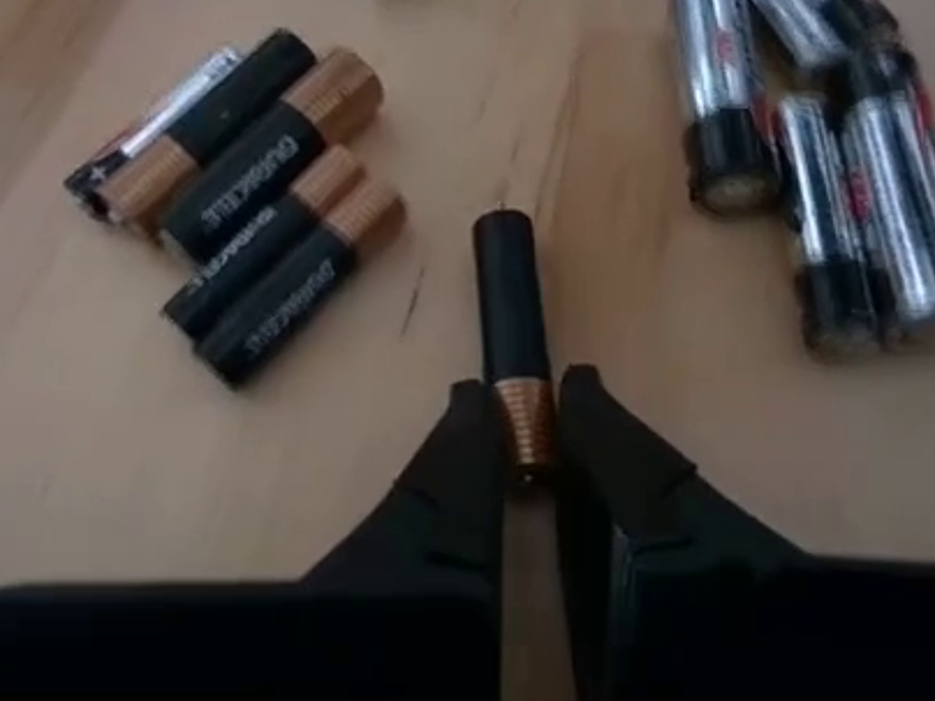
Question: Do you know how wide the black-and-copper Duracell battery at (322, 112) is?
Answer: 1.2 cm.

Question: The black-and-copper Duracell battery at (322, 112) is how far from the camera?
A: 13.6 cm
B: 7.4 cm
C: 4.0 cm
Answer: A: 13.6 cm

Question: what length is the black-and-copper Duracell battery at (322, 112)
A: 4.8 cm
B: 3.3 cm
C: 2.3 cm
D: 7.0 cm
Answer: A: 4.8 cm

